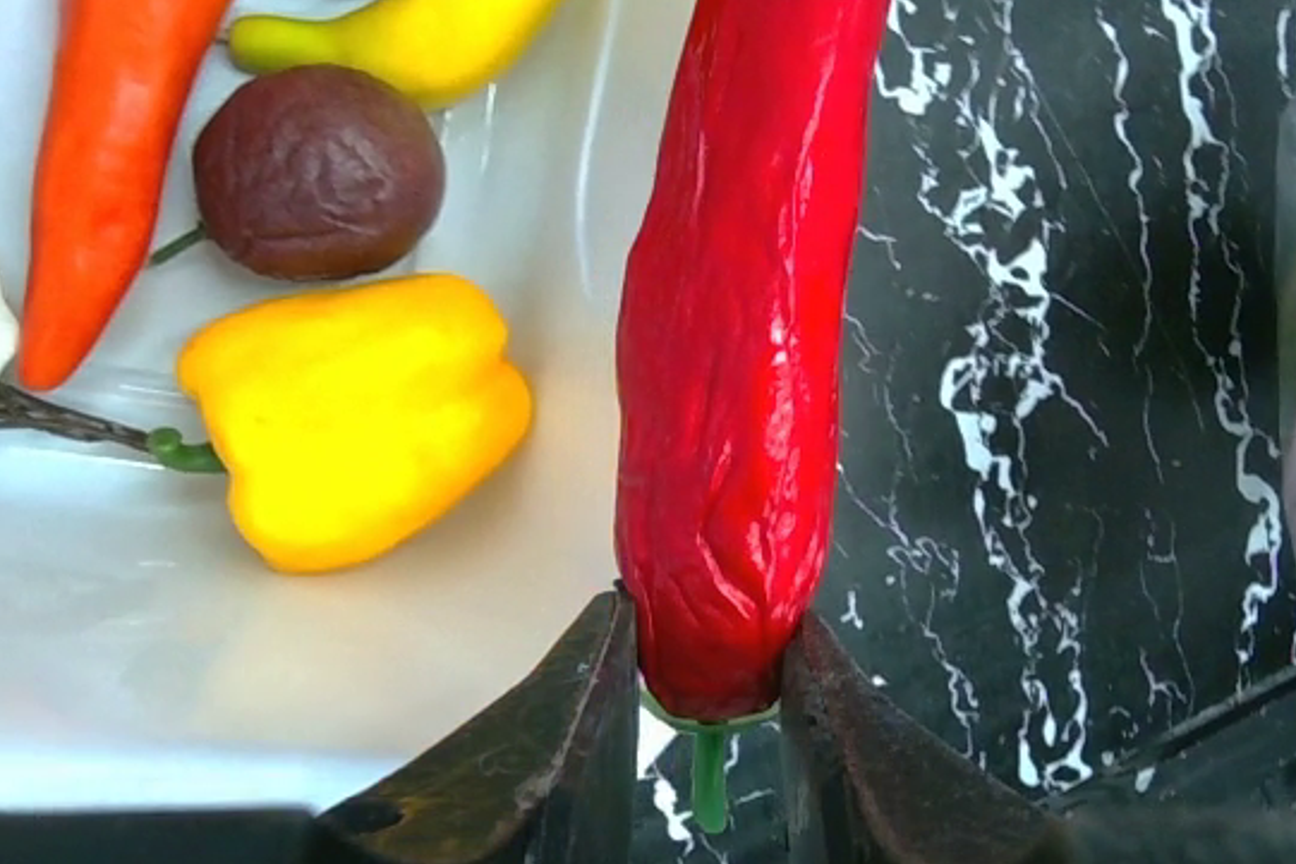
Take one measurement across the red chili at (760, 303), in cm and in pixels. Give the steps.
Actual span ≈ 2.7 cm
Edges: (625, 287), (842, 314)
Span in pixels = sqrt((842 - 625)^2 + (314 - 287)^2) = 219 px
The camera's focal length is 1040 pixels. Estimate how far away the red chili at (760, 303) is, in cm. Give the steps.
Distance = focal length * actual span / span in pixels = 1040 * 2.7 / 219 = 12.8 cm
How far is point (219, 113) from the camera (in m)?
0.253
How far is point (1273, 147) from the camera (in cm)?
44.0
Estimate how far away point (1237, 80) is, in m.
0.424
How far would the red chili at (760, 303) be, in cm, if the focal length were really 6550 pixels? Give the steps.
Distance = focal length * actual span / span in pixels = 6550 * 2.7 / 219 = 80.8 cm
